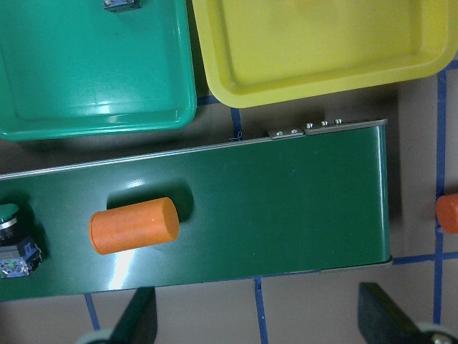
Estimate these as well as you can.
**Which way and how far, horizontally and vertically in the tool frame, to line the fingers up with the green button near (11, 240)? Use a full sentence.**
The sideways and vertical offset from the gripper's axis to the green button near (11, 240) is 246 millimeters left and 36 millimeters down.

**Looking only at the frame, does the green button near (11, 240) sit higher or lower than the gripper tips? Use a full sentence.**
In the frame, the green button near (11, 240) appears higher than the gripper tips.

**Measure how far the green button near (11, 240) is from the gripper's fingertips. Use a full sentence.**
Distance from the claw tips to the green button near (11, 240) is estimated at 312 millimeters.

